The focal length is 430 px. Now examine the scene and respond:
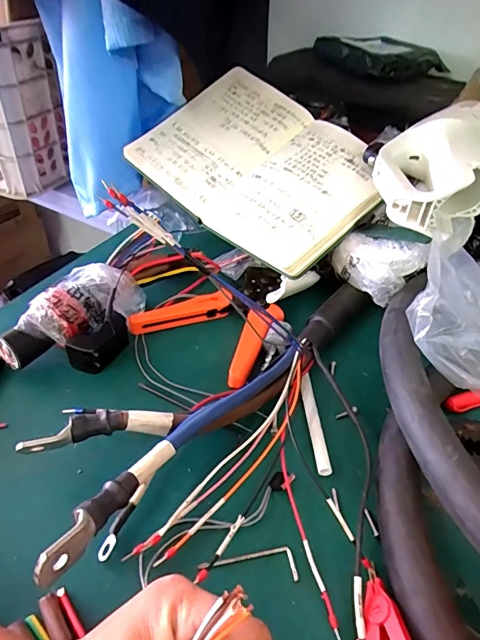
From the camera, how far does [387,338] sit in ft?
1.227

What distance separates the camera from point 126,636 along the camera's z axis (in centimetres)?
17.1

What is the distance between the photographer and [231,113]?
56.2 cm

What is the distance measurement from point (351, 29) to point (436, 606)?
0.981 m

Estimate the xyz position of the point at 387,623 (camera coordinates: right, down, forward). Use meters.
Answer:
(0.085, 0.175, 0.248)

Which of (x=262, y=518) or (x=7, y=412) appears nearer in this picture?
(x=262, y=518)

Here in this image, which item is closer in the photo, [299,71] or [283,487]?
[283,487]

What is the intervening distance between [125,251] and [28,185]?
1.684ft

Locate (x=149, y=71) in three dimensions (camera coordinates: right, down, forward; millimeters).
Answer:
(-111, -305, 529)

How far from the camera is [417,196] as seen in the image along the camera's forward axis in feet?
1.320

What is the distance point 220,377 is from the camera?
401 mm

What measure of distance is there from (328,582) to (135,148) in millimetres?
501

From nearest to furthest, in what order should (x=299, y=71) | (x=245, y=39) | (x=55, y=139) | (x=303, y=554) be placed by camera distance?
(x=303, y=554) < (x=245, y=39) < (x=299, y=71) < (x=55, y=139)

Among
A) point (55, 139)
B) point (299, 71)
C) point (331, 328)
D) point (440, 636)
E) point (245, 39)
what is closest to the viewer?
point (440, 636)

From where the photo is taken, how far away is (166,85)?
0.520m

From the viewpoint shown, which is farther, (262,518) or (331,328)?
(331,328)

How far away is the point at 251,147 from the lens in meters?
0.537

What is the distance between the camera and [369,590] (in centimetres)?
26.8

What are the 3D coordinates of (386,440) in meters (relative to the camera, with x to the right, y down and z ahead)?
(0.113, 0.093, 0.332)

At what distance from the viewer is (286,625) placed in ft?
0.854

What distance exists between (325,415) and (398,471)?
0.081 meters

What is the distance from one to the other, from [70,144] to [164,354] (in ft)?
1.195

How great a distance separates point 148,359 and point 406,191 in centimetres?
29.0
